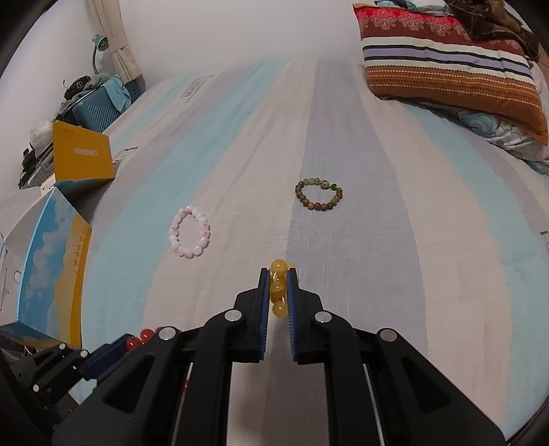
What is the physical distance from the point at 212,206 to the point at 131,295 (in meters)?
0.164

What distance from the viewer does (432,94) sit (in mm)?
419

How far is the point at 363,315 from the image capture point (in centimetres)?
17.3

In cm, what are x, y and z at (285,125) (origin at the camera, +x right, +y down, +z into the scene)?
(1.2, -21.3, 42.7)

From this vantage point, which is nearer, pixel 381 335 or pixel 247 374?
pixel 381 335

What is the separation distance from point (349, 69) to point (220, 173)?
2.487 feet

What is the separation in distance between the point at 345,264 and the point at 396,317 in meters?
0.077

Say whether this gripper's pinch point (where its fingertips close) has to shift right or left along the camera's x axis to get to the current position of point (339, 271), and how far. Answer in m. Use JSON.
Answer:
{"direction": "right", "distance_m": 0.058}

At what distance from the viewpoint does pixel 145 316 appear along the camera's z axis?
186 millimetres

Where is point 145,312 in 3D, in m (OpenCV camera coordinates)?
(-0.153, 0.101, 0.189)

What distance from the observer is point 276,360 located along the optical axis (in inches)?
6.19

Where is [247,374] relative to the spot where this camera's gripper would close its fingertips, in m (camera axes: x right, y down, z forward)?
(-0.031, 0.098, 0.022)

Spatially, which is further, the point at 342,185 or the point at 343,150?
the point at 343,150

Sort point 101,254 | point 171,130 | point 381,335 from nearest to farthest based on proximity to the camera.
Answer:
point 381,335 → point 101,254 → point 171,130

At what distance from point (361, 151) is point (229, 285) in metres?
0.302

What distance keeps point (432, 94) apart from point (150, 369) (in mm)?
758

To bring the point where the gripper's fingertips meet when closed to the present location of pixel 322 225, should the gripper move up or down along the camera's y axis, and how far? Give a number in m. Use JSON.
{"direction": "up", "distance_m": 0.034}

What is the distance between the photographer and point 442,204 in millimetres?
241

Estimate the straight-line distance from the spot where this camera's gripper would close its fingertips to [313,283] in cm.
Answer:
8.0

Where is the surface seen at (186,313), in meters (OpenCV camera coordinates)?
(-0.097, 0.093, 0.189)

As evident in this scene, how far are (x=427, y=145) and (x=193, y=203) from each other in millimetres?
459

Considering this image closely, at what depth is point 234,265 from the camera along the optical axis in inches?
8.62

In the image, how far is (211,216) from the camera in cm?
26.8

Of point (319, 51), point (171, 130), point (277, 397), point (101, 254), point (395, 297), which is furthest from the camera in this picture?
point (319, 51)

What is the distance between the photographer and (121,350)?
0.103 m

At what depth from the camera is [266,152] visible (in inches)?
14.10

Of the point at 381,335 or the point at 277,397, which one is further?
the point at 277,397
